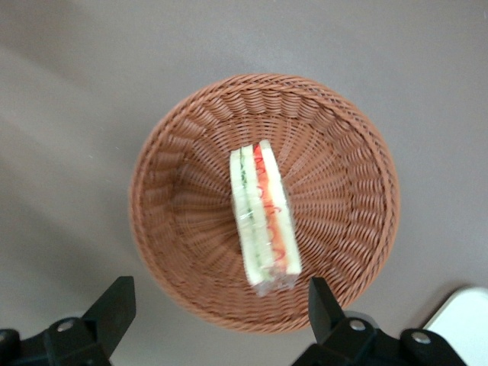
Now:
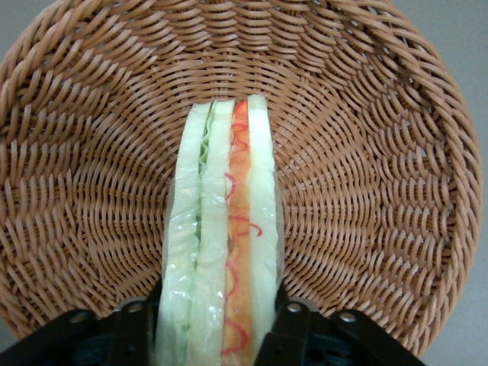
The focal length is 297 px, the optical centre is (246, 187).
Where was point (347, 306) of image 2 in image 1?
[342, 247]
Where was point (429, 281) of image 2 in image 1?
[381, 221]
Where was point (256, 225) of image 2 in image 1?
[277, 207]
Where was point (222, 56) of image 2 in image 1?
[240, 120]
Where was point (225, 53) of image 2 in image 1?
[241, 118]
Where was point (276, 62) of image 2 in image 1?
[270, 116]
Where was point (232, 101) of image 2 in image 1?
[251, 146]
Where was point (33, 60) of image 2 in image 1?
[153, 150]
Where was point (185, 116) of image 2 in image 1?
[226, 156]
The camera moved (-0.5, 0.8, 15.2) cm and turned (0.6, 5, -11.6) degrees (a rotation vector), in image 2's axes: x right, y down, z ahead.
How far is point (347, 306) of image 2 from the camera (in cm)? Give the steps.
Match in image 1: (342, 247)
Lens distortion: small
Without the rotation = (342, 247) rotated by (-0.6, -5, 11.6) degrees = (301, 264)
Parallax in x = 301 - 347 = -46 px
Pixels from centre = 301 - 246 = 55 px
Depth = (focal length · move right - pixels from centre · move ahead) / parallax = (297 · (-0.5) - 55 · 15.2) / (-46) = (-148.5 - 836) / (-46) = -984.5 / (-46) = 21.4 cm
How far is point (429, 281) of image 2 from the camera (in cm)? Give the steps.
Match in image 1: (381, 221)
Lens distortion: small
Without the rotation = (381, 221) rotated by (-0.6, -5, 11.6) degrees = (342, 246)
Parallax in x = 342 - 429 = -87 px
Pixels from centre = 342 - 246 = 96 px
Depth = (focal length · move right - pixels from centre · move ahead) / parallax = (297 · (-0.5) - 96 · 15.2) / (-87) = (-148.5 - 1459.2) / (-87) = -1607.7 / (-87) = 18.5 cm
